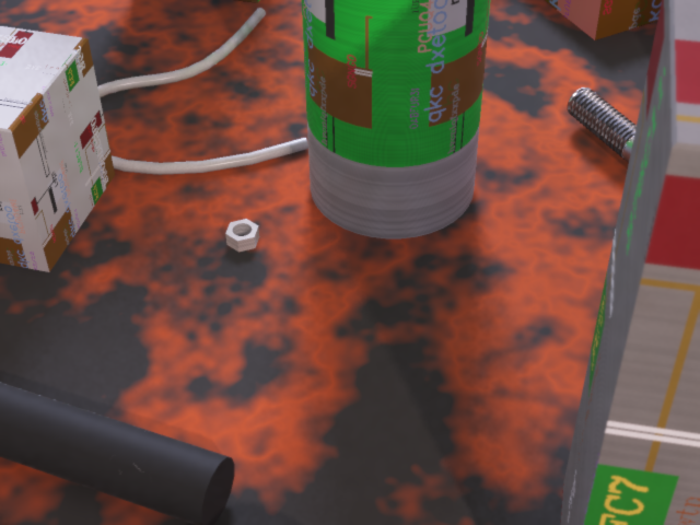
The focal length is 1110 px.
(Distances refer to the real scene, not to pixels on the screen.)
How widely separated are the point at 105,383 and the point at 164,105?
0.184 metres

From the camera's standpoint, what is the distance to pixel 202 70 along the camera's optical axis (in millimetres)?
583

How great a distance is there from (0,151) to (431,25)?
0.173 metres

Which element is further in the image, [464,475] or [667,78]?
[464,475]

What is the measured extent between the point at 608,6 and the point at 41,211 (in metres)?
0.318

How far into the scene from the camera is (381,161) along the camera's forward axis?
18.09 inches

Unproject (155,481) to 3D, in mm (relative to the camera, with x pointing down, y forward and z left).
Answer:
(73, 369, 64)

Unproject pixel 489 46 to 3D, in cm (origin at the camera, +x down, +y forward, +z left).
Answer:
(-11.7, 60.1, -7.5)

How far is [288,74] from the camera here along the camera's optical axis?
0.583 metres

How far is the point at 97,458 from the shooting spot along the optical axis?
0.375 m

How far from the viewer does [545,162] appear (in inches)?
20.74

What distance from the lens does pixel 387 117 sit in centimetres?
44.4

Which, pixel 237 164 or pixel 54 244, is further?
pixel 237 164

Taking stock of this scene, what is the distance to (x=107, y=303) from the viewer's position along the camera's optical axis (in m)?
0.461

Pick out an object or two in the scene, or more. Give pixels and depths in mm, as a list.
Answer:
- nut (242, 230): 489 mm

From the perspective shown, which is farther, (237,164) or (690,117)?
(237,164)

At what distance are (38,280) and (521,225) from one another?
0.691 feet

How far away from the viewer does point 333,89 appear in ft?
1.464
